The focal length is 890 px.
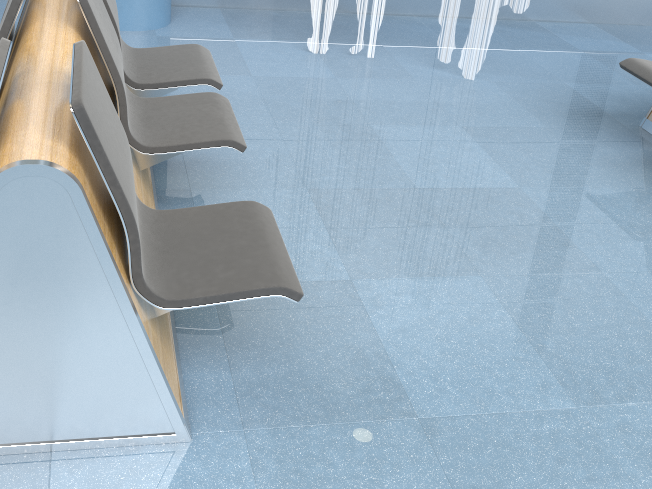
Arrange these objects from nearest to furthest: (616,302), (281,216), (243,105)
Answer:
(616,302)
(281,216)
(243,105)

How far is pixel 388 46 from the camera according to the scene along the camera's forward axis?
582cm

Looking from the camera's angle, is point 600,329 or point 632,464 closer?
point 632,464

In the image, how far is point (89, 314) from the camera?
6.80ft

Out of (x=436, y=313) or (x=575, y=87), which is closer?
(x=436, y=313)

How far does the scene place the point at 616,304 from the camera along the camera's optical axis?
3177 millimetres

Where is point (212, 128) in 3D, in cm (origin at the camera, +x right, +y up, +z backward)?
(-41, 41, -315)

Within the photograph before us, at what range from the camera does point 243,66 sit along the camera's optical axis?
202 inches

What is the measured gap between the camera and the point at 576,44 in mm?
6365

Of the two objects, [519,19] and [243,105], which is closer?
[243,105]

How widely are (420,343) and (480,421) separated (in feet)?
1.25

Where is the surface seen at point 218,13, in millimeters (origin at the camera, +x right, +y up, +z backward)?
(-752, 1615, -6121)

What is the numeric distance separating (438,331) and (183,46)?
1.90m

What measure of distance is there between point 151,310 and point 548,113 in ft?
10.5

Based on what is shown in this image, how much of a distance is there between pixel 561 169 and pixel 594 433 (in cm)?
196

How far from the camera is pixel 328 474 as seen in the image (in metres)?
2.27

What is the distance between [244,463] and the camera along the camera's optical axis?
2.27 m

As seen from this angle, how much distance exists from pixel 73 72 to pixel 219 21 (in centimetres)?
400

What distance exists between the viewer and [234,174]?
3.80 m

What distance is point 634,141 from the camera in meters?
4.69

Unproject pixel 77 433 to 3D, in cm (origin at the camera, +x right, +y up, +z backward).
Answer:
(-62, -47, -223)

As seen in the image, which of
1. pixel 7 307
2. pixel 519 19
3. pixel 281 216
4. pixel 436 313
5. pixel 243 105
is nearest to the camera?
pixel 7 307

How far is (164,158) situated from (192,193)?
366 millimetres
